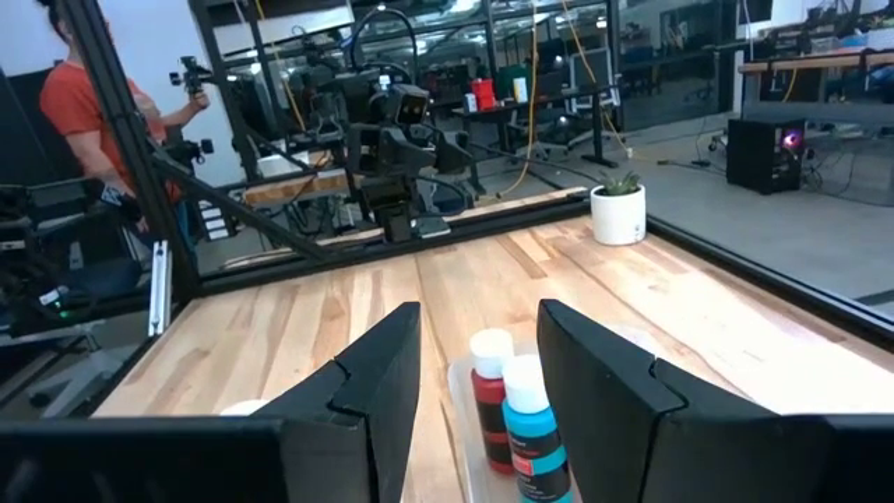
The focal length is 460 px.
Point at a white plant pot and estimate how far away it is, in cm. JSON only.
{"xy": [616, 210], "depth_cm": 64.5}
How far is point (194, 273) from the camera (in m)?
0.747
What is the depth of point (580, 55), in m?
4.451
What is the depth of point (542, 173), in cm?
449.2
